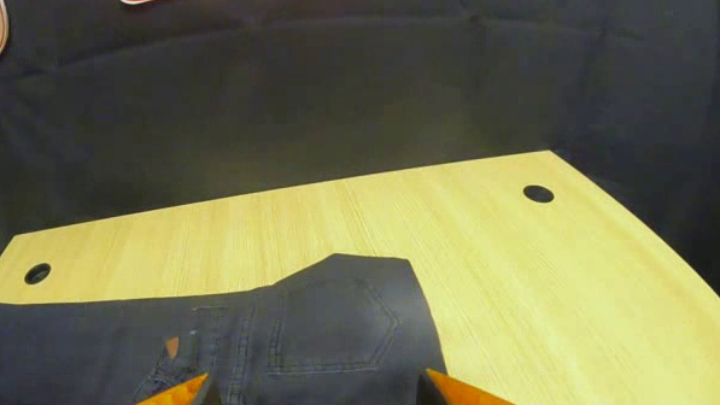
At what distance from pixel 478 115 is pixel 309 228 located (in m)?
0.371

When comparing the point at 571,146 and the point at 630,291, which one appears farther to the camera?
the point at 571,146

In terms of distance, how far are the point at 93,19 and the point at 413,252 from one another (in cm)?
61.0

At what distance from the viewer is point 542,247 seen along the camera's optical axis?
1.674ft

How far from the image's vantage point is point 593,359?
1.130ft

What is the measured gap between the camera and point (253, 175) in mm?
656

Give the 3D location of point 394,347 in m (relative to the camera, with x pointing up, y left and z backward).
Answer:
(-0.152, -0.036, -0.337)

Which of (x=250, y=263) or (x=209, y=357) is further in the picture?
(x=250, y=263)

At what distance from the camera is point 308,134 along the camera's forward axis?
622 millimetres

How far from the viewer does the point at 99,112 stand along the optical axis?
51.6 cm

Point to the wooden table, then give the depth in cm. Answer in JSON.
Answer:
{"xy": [620, 307], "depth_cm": 40.1}

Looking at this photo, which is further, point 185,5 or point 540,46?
point 540,46

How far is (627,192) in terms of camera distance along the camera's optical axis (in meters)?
0.769

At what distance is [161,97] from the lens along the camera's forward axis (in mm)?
525

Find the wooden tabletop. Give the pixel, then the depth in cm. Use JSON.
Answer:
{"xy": [558, 295], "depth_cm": 43.1}

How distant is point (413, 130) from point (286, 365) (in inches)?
18.85

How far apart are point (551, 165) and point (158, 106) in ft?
2.362

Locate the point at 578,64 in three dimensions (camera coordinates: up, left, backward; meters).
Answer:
(0.295, -0.420, -0.606)

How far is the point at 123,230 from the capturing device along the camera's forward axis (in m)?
0.595
